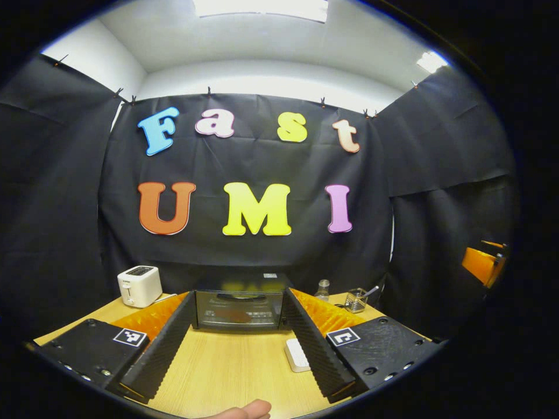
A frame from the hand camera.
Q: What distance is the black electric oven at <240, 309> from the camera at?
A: ~476mm
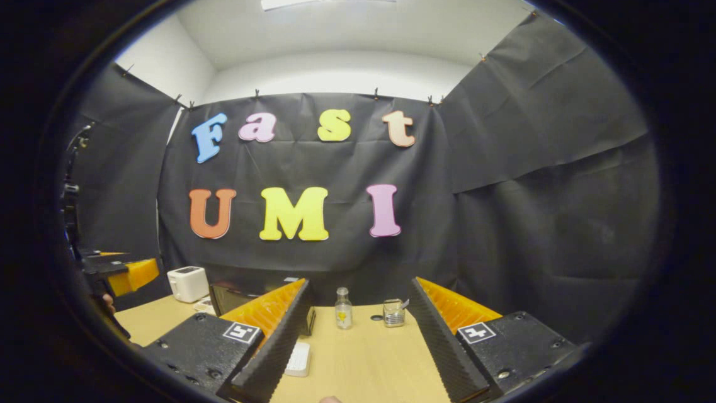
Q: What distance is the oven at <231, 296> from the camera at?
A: ~518mm
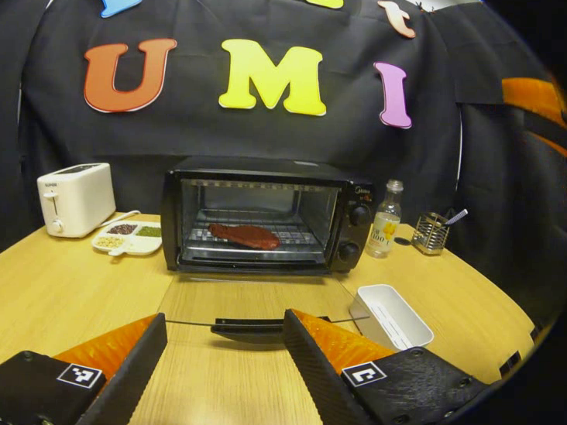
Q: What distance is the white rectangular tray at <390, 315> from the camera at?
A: ~332mm
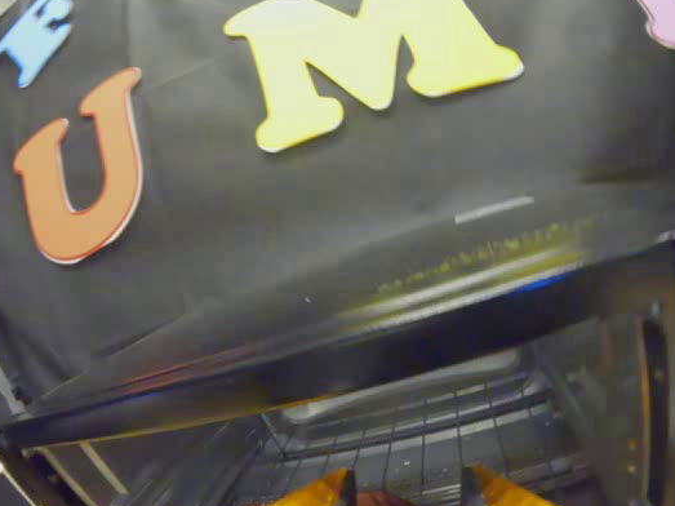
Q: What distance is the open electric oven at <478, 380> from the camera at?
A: ~328mm
